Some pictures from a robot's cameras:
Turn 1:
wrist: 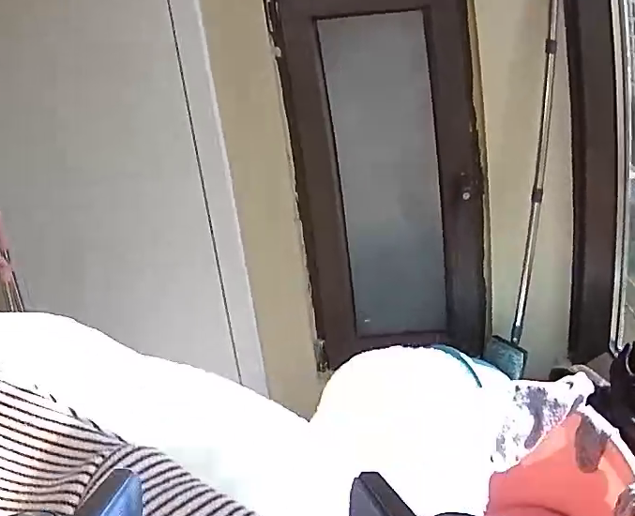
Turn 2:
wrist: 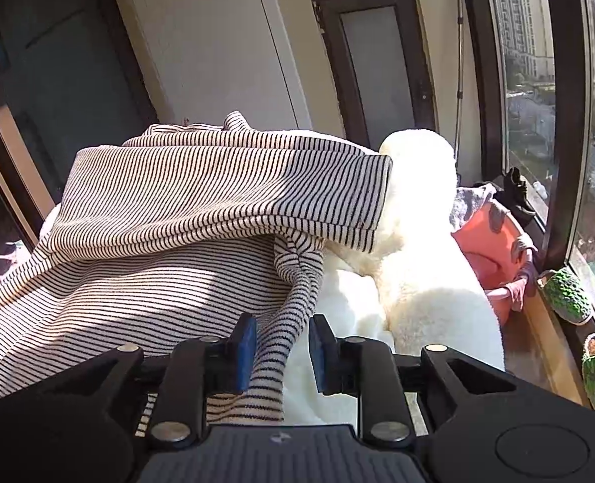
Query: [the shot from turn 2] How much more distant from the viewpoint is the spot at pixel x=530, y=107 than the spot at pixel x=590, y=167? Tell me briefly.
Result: Approximately 1.2 ft.
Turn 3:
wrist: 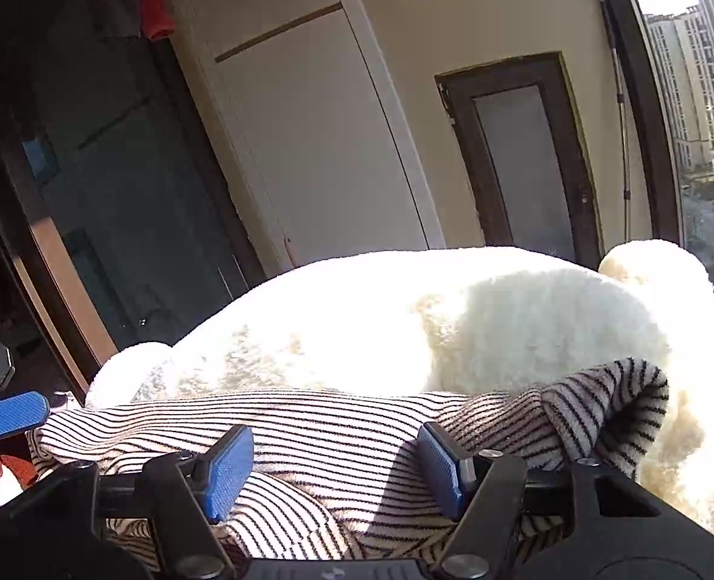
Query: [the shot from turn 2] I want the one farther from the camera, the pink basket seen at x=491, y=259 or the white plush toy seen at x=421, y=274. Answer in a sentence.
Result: It's the pink basket.
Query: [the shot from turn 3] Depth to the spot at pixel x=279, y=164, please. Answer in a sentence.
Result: The depth is 5.2 ft.
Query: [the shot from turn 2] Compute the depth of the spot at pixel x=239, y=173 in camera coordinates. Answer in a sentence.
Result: It's 0.9 ft away.
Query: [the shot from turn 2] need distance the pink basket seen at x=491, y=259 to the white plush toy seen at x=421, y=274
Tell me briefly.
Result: approx 4.2 ft
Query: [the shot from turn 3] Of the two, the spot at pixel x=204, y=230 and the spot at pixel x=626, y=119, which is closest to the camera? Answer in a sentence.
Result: The closer one is the spot at pixel x=626, y=119.
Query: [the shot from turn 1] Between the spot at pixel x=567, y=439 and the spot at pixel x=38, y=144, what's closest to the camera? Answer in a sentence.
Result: The spot at pixel x=567, y=439 sits closer.
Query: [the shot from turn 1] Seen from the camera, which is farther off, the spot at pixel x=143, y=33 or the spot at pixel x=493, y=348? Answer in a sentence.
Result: The spot at pixel x=493, y=348 is deeper.
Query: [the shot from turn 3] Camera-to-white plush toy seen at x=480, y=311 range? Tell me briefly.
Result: Around 0.8 ft.
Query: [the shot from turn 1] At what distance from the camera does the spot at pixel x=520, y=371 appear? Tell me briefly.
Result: Looks like 5.2 ft.
